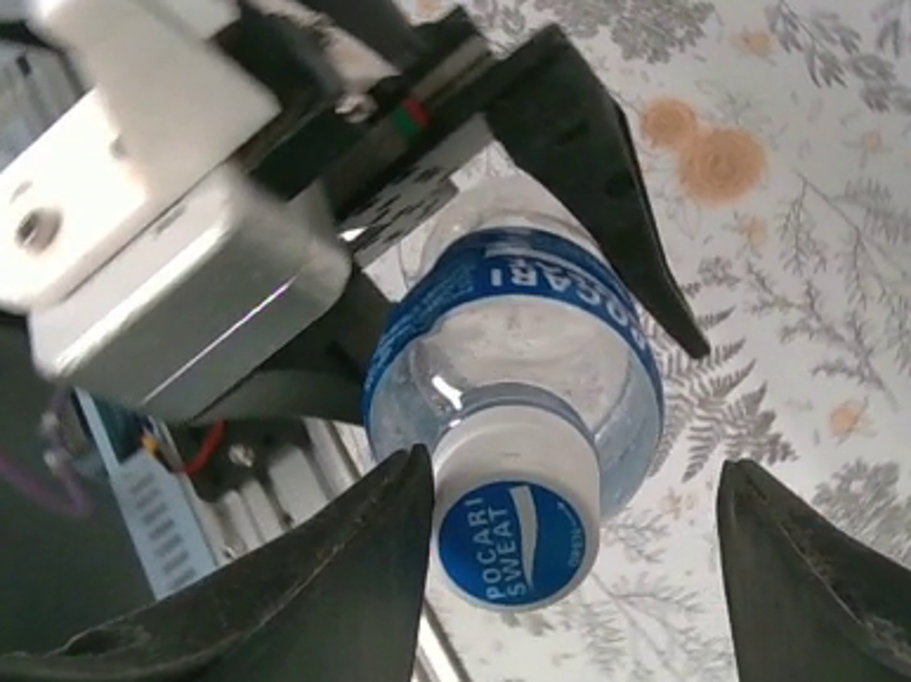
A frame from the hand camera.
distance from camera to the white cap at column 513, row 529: 5.8 inches
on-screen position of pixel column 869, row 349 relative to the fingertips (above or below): Above
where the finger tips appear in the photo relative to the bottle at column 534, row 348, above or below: Below
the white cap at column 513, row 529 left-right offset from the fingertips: Left by 0.4 inches
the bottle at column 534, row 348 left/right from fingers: Left by 0.3 inches
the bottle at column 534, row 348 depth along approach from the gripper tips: 1.4 inches
